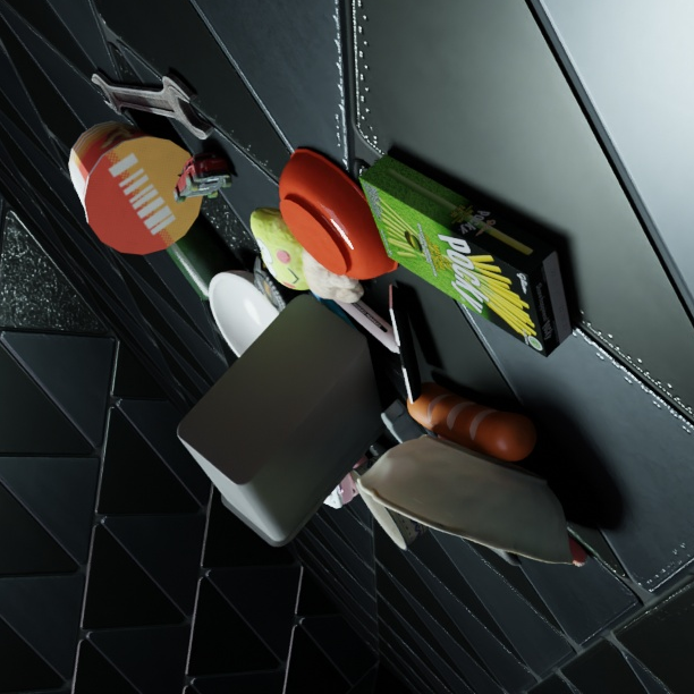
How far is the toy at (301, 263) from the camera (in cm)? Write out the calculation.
Endpoints: (252, 212), (354, 303)
Actual size ~ 12.0 cm
Size in the image = sqrt((354 - 252)**2 + (303 - 212)**2) = 137 px
Focal length ~ 1040 px
Depth = focal length * actual size / size in the image = 1040 * 12.0 / 137 = 91.1 cm
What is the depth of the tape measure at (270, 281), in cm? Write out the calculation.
Endpoints: (253, 262), (289, 303)
Actual size ~ 5.5 cm
Size in the image = sqrt((289 - 253)**2 + (303 - 262)**2) = 55 px
Depth = focal length * actual size / size in the image = 1040 * 5.5 / 55 = 104.0 cm
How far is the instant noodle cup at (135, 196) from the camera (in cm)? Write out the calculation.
Endpoints: (78, 196), (202, 197)
Actual size ~ 13.1 cm
Size in the image = sqrt((202 - 78)**2 + (197 - 196)**2) = 124 px
Depth = focal length * actual size / size in the image = 1040 * 13.1 / 124 = 109.9 cm
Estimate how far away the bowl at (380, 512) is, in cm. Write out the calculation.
Endpoints: (355, 466), (412, 542)
Actual size ~ 11.4 cm
Size in the image = sqrt((412 - 355)**2 + (542 - 466)**2) = 95 px
Depth = focal length * actual size / size in the image = 1040 * 11.4 / 95 = 124.8 cm
